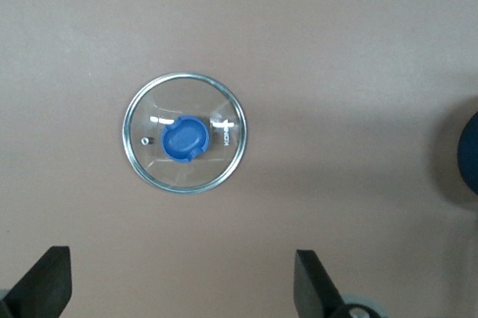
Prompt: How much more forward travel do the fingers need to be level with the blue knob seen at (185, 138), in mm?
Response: 328 mm or so.

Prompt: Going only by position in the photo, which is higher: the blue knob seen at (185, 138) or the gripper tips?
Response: The blue knob seen at (185, 138) is higher in the photo.

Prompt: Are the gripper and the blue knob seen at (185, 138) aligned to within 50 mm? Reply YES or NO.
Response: YES

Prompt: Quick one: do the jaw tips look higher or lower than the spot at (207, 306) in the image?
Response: In the image, the jaw tips appear higher than the spot at (207, 306).

